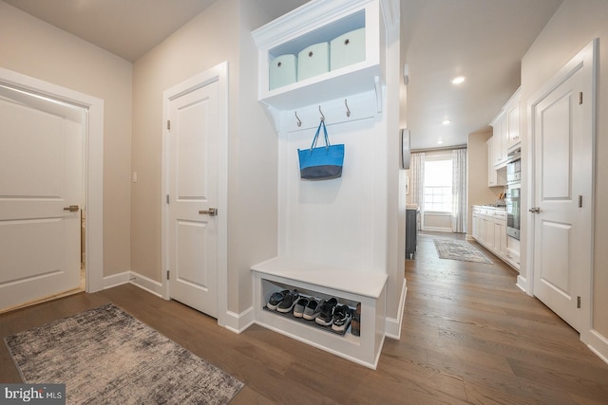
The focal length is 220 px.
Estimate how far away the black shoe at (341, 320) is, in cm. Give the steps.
Edges: (345, 304), (339, 333)
Real size across the view ≈ 20.6 cm
Size in the image = √((345 - 339)² + (333 - 304)²) = 30 px
Depth = focal length × real size / size in the image = 220 × 20.6 / 30 = 151.1 cm
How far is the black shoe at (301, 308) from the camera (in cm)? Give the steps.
Edges: (303, 296), (296, 317)
Real size across the view ≈ 16.7 cm
Size in the image = √((303 - 296)² + (317 - 296)²) = 22 px
Depth = focal length × real size / size in the image = 220 × 16.7 / 22 = 167.0 cm
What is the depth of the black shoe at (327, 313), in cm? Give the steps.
Edges: (330, 298), (322, 326)
Real size across the view ≈ 21.5 cm
Size in the image = √((330 - 322)² + (326 - 298)²) = 29 px
Depth = focal length × real size / size in the image = 220 × 21.5 / 29 = 163.1 cm
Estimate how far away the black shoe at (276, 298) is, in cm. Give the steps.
Edges: (284, 289), (269, 309)
Real size across the view ≈ 20.4 cm
Size in the image = √((284 - 269)² + (309 - 289)²) = 25 px
Depth = focal length × real size / size in the image = 220 × 20.4 / 25 = 179.5 cm
